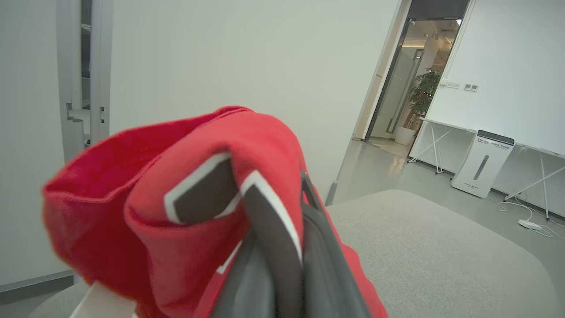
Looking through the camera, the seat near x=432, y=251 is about 46 centimetres away.
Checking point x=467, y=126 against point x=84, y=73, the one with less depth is point x=84, y=73.
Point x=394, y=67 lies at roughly 381 centimetres from the camera.
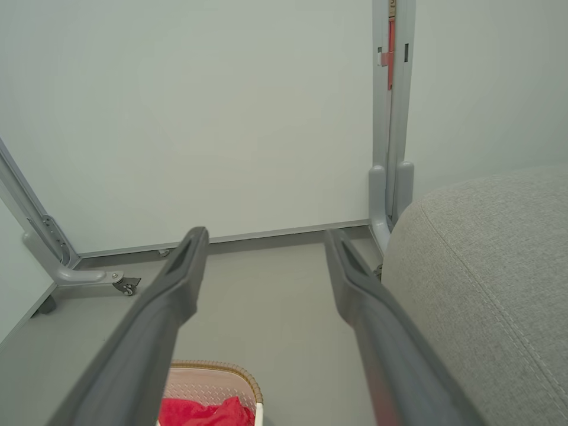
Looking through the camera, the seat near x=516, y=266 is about 29 centimetres away.
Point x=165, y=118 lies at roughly 68 centimetres from the camera.
